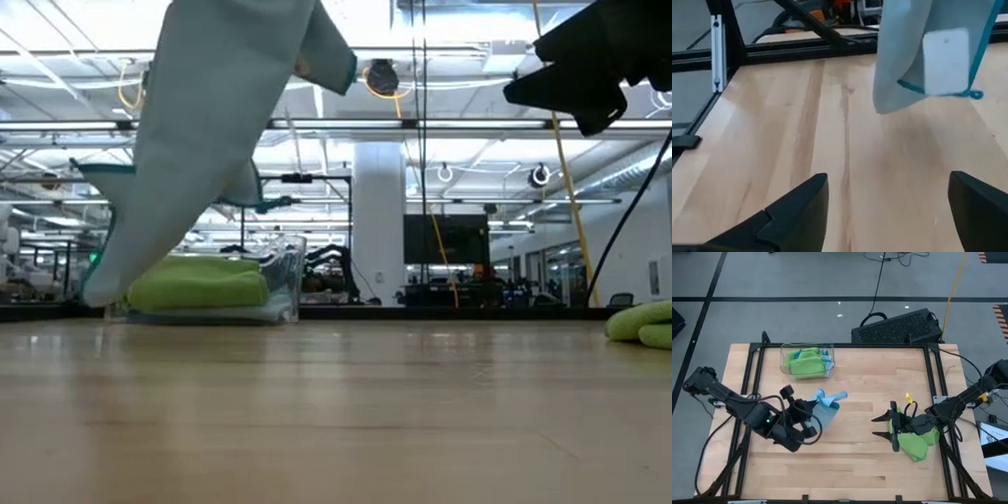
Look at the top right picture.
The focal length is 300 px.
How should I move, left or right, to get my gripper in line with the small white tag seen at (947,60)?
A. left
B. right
B
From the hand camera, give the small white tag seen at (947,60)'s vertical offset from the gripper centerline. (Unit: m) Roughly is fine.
up by 0.02 meters
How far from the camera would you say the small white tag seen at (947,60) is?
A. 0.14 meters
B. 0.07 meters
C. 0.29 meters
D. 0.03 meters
C
